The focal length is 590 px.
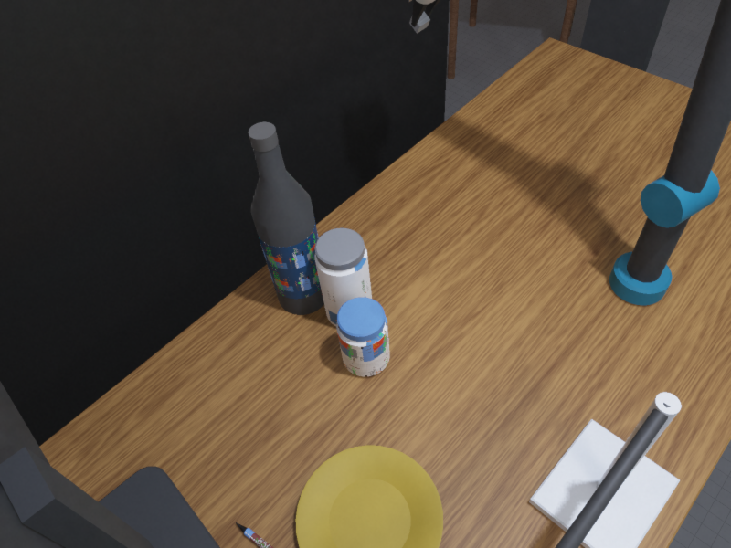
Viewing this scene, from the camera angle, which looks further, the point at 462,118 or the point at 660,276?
the point at 462,118

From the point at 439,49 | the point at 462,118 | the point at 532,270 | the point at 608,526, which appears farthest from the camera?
the point at 439,49

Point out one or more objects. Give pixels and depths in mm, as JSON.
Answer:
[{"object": "jar", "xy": [363, 336], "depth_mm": 712}, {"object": "bottle", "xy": [284, 226], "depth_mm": 715}]

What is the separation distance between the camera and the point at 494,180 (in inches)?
39.63

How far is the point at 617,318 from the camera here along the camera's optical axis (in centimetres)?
82.0

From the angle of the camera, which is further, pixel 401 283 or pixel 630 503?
pixel 401 283

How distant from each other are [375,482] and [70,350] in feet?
2.224

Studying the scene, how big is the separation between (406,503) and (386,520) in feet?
0.096

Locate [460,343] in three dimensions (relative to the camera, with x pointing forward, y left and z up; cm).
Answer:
(81.2, -12.9, -9.6)

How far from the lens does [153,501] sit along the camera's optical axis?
69.7cm

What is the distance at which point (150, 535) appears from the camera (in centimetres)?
67.3

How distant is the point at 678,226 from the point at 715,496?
825 mm

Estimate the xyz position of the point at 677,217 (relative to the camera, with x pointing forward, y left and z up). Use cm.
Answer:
(69.0, -36.3, 6.5)

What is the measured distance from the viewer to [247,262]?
1.335 meters

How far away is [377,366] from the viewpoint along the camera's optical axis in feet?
2.535

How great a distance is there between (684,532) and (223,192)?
1159 mm

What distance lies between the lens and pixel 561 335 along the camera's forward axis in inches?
31.86

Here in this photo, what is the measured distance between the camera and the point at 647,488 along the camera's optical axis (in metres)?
0.662
